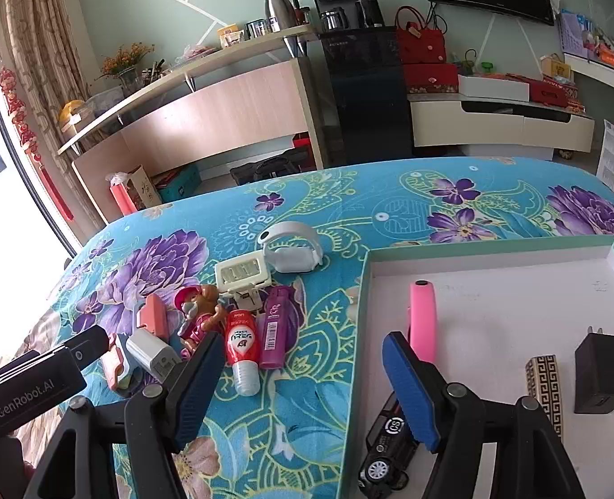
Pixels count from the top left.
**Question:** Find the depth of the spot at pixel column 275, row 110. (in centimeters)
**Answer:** It's 127.6 cm away.

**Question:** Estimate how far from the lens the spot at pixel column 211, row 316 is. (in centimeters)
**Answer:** 22.1 cm, roughly.

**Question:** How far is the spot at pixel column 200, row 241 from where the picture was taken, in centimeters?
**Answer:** Roughly 35.1 cm.

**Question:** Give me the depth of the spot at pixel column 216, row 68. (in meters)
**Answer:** 1.241 m, roughly.

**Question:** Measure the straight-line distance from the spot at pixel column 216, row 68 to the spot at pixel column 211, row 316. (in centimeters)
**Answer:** It comes to 154.5 cm.

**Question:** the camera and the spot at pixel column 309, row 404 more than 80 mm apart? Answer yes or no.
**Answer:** yes

